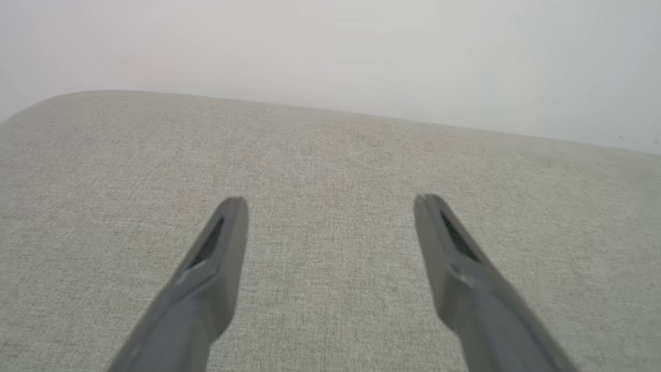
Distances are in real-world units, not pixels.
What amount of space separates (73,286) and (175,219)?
7.5cm

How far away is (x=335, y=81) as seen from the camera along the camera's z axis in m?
0.644

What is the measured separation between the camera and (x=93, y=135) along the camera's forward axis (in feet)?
1.306

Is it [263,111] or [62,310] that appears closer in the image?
[62,310]

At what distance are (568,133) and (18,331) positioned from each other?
0.754 m

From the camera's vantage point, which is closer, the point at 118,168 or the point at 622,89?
the point at 118,168

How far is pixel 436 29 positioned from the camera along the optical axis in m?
0.594

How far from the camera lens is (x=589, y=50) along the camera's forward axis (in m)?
0.616

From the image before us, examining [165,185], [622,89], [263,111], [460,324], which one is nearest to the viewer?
[460,324]

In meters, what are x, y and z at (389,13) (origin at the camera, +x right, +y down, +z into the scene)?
(0.084, -0.248, 0.579)

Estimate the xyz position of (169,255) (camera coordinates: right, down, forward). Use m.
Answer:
(-0.103, 0.044, 0.276)

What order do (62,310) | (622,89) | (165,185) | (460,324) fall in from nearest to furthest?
(460,324) < (62,310) < (165,185) < (622,89)

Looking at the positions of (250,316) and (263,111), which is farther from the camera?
(263,111)

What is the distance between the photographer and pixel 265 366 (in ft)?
0.745

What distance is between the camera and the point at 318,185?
0.350 meters

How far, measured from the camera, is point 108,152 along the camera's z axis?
0.374m

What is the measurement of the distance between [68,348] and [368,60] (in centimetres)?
52.3

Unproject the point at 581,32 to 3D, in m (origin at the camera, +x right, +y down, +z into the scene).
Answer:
(0.374, -0.228, 0.599)

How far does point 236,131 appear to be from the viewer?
0.421 m

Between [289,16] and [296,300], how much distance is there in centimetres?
45.2

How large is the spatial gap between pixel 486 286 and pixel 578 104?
0.719 metres

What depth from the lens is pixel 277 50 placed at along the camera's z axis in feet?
2.015

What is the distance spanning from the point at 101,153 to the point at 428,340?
308mm
